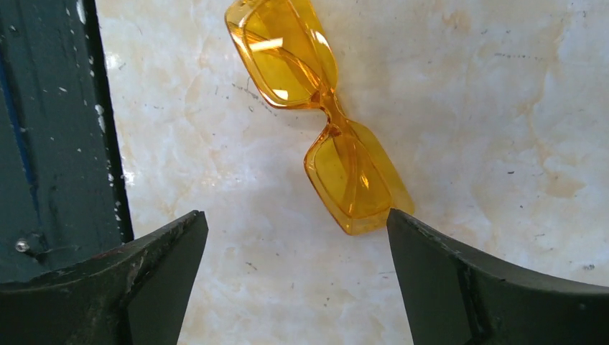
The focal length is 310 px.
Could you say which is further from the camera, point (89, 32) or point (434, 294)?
point (89, 32)

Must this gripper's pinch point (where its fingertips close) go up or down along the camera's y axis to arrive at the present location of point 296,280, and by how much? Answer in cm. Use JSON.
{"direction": "down", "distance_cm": 5.4}

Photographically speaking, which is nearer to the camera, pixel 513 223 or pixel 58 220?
pixel 513 223

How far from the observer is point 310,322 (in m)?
0.226

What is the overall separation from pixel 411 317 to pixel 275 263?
115 mm

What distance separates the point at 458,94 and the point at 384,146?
1.95 inches

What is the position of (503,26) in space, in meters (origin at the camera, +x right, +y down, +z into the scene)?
(0.104, -0.078, 0.162)

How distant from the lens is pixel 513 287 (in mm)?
64

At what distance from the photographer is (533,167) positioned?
178 mm

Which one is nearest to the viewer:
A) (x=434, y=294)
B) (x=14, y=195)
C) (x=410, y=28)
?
(x=434, y=294)

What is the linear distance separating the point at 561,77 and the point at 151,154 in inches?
9.70

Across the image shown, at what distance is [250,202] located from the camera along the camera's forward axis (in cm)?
20.6

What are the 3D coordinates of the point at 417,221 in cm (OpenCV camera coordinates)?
(4.7, 1.9, 13.0)

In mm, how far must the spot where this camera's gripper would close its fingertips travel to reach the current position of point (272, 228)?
65

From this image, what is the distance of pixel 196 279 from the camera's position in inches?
8.97

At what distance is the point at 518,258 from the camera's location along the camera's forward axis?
194mm

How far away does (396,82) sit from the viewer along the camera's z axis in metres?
0.175

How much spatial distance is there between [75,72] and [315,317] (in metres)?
0.230

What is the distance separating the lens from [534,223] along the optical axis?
0.614 ft

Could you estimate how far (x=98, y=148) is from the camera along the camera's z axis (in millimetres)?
207

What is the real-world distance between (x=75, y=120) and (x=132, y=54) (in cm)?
6.1

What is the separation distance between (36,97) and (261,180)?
0.518 ft

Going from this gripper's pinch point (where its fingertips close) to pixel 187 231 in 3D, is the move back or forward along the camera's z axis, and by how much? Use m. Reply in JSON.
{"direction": "back", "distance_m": 0.025}

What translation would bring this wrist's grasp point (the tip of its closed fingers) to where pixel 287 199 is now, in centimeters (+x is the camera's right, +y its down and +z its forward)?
(-0.7, -0.4, 5.3)

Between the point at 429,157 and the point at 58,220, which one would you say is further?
the point at 58,220

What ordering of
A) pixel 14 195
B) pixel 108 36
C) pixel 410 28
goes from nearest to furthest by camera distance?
pixel 410 28 → pixel 108 36 → pixel 14 195

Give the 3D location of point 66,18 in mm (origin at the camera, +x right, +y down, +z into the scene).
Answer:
(-145, -95, 186)
